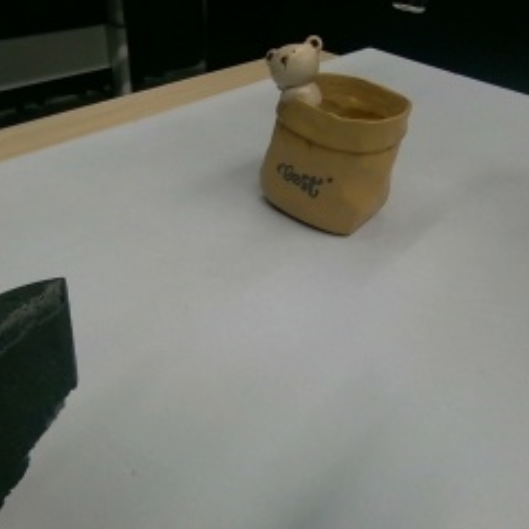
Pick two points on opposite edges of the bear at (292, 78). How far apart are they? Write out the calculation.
True size ~ 2.8 cm
Edge pixels: (292, 97), (294, 44)
Size in the image = sqrt((294 - 292)**2 + (97 - 44)**2) = 53 px
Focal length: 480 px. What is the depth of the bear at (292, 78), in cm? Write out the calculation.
Distance = focal length * true size / size in the image = 480 * 2.8 / 53 = 25.4 cm
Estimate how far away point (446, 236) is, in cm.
31.9
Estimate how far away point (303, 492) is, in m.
0.18
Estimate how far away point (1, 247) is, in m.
0.27
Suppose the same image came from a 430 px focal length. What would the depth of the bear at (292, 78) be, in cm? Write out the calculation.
Distance = focal length * true size / size in the image = 430 * 2.8 / 53 = 22.7 cm
